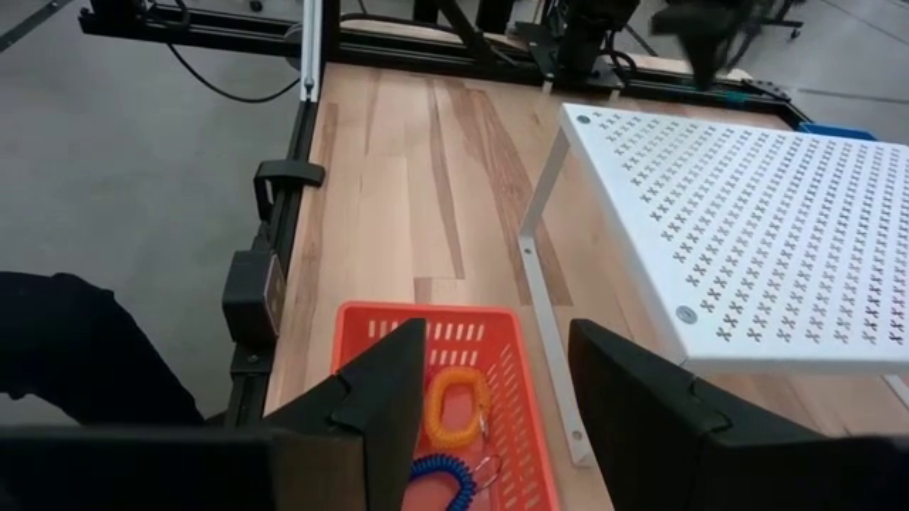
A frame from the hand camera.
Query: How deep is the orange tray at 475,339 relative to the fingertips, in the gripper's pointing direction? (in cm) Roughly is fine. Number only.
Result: 17
